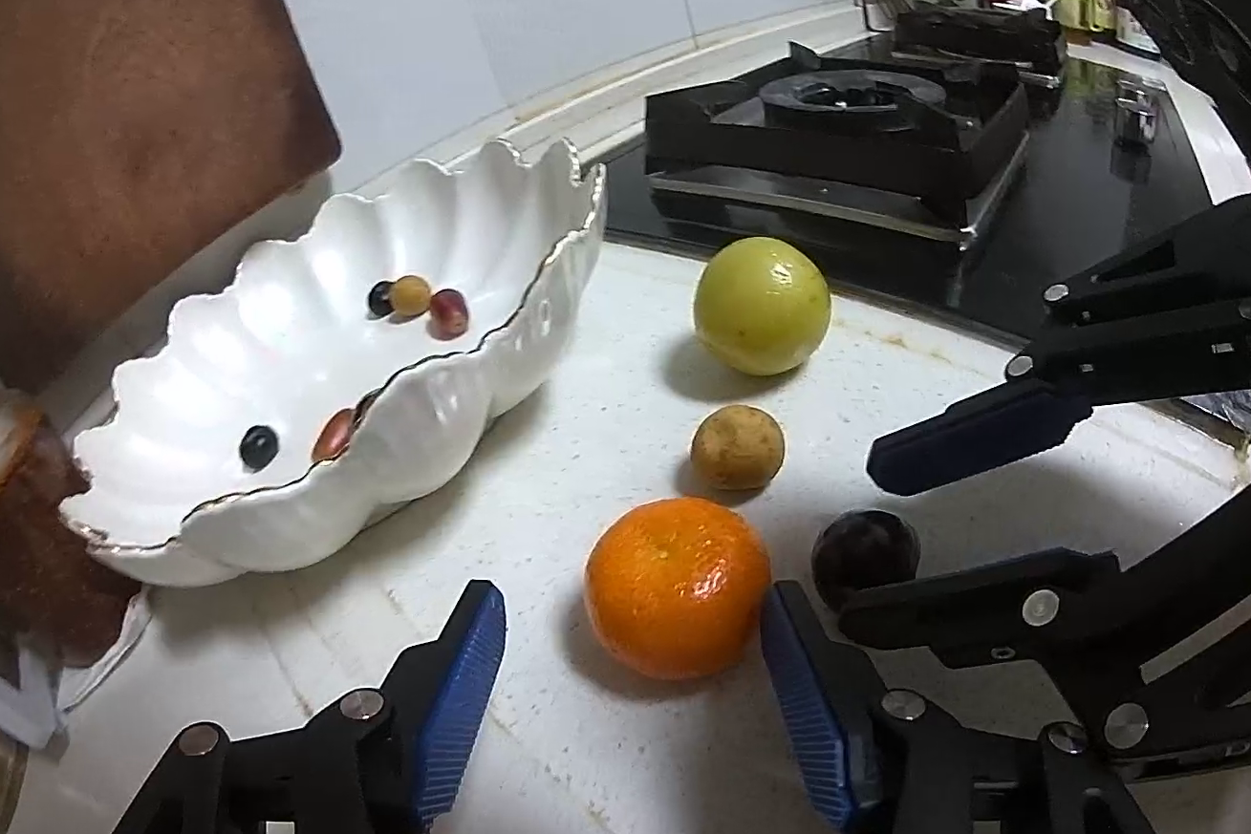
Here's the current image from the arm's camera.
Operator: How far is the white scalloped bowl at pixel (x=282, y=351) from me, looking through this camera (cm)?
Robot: 30.7 cm
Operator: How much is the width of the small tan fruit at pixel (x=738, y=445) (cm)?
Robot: 2.7 cm
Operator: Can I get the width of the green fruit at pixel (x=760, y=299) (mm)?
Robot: 46 mm
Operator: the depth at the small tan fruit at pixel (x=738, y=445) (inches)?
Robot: 6.5 in
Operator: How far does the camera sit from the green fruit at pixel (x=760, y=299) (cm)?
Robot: 18.3 cm
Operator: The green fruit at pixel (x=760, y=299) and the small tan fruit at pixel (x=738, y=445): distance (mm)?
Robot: 51 mm
